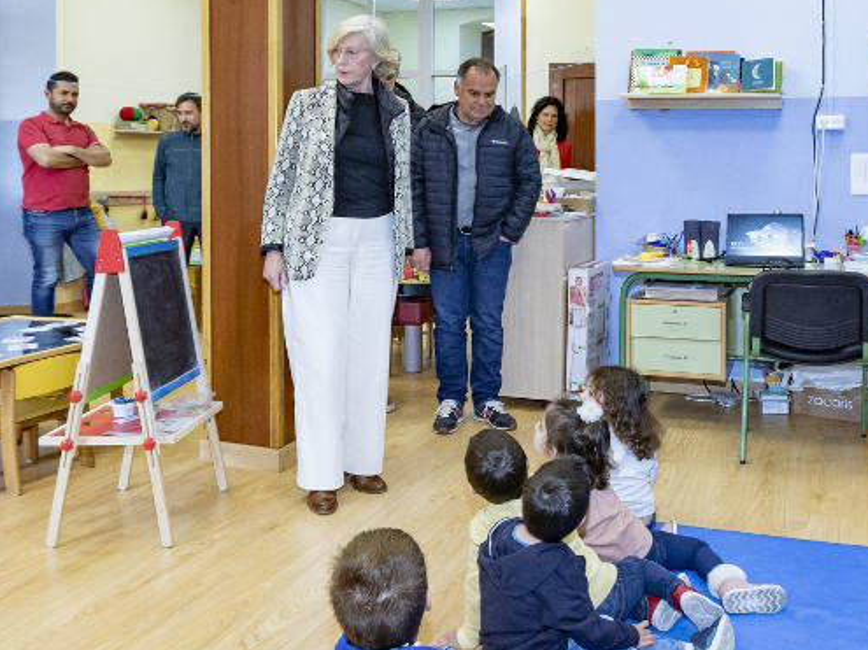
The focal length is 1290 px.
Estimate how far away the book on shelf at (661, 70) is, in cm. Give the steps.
Endpoints: (629, 70), (687, 70)
Physical size ≈ 28.0 cm
Size in the image = 687 - 629 = 58 px
Distance = focal length * physical size / size in the image = 1290 * 28.0 / 58 = 622.8 cm
